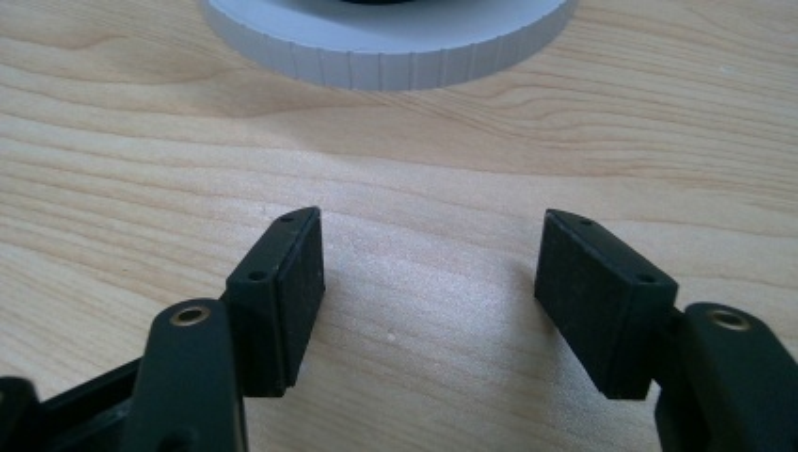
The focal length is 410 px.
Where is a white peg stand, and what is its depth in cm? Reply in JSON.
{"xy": [420, 44], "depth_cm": 13.3}
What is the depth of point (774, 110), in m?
0.138
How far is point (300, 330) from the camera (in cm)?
7.6
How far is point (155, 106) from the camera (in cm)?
13.8
